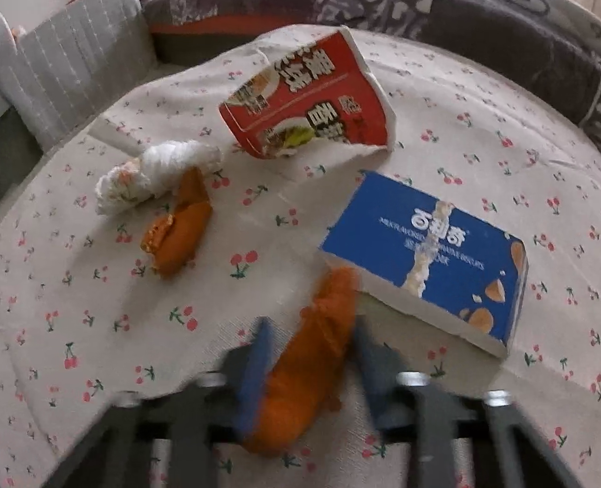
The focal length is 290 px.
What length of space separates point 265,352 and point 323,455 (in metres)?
0.052

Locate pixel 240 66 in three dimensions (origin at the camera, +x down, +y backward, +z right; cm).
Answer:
(-19.3, -26.6, -6.6)

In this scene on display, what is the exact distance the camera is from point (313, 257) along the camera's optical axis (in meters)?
0.144

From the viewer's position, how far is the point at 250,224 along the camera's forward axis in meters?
0.159

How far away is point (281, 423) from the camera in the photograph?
90 mm

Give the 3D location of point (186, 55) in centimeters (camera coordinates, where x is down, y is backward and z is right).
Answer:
(-72.3, -86.3, -44.1)

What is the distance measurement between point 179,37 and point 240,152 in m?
1.010

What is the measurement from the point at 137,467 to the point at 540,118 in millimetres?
375

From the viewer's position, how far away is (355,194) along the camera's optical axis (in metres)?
0.139

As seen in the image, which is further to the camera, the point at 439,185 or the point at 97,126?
the point at 97,126

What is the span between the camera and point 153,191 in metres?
0.158

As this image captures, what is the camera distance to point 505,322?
9.7cm

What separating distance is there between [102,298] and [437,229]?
188 mm

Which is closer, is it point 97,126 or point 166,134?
point 166,134

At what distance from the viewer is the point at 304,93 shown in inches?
5.66

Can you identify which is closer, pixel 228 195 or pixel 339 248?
pixel 339 248

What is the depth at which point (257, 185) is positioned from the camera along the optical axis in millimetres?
174
